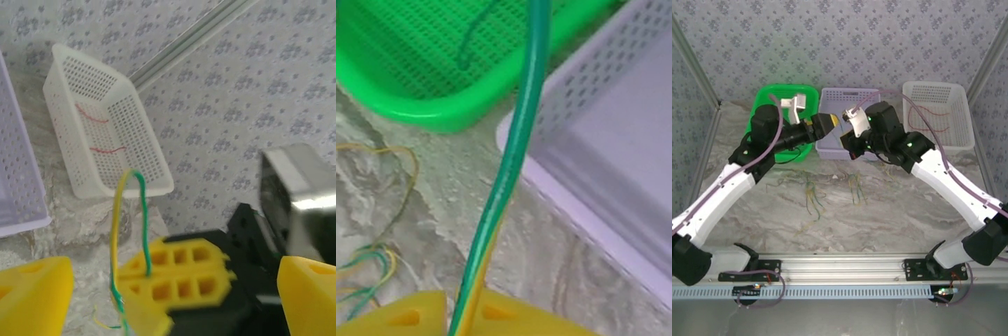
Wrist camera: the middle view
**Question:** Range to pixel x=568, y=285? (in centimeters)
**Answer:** 38.8

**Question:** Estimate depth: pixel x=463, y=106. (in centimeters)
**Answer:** 33.7

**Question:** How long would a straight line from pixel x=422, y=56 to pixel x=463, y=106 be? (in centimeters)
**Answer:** 14.6

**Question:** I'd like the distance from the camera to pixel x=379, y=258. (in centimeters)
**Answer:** 40.0

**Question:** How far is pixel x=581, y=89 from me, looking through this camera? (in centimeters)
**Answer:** 40.2

